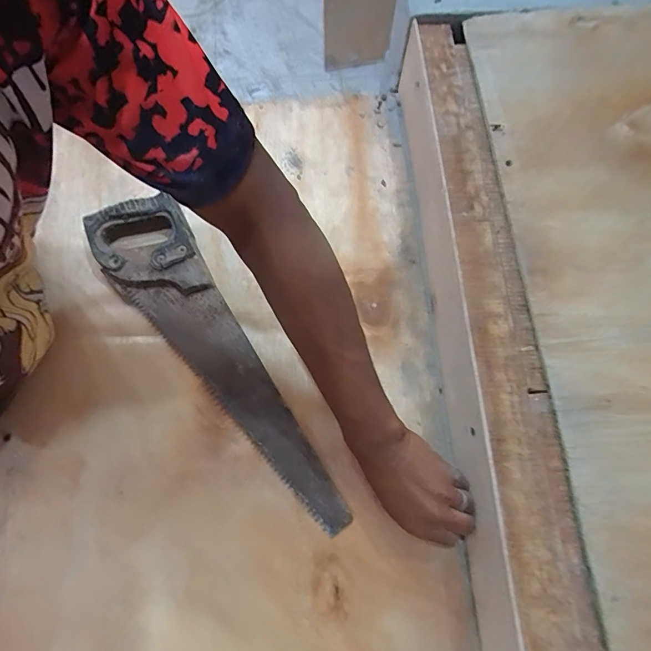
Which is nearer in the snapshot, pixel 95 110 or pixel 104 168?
pixel 95 110

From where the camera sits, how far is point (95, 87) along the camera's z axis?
23.3 cm

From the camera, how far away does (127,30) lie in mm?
228

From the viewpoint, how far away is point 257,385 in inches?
17.92

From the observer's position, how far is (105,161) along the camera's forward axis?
0.551 metres

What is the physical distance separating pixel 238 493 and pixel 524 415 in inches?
11.60

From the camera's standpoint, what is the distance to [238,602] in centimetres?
40.6

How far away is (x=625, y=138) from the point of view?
0.449 meters

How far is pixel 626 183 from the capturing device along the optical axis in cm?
42.8

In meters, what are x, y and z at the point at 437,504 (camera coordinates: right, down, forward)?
(0.100, 0.159, 0.365)

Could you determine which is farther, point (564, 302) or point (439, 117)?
point (439, 117)

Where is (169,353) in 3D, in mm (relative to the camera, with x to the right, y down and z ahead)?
(-181, 32, 475)

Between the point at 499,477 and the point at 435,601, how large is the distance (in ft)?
0.510

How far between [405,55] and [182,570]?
0.662 m

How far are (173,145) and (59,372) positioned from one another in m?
0.341

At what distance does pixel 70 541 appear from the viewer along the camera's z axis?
16.55 inches

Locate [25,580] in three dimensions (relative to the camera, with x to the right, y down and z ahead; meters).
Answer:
(-0.299, 0.254, 0.409)

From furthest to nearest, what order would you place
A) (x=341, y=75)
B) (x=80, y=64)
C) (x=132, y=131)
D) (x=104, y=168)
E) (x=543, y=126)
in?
(x=341, y=75) → (x=104, y=168) → (x=543, y=126) → (x=132, y=131) → (x=80, y=64)

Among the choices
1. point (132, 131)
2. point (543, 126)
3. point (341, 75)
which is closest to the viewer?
point (132, 131)

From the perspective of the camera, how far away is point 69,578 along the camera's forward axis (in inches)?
16.15

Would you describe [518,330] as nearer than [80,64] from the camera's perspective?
No

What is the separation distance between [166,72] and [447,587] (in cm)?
49.1
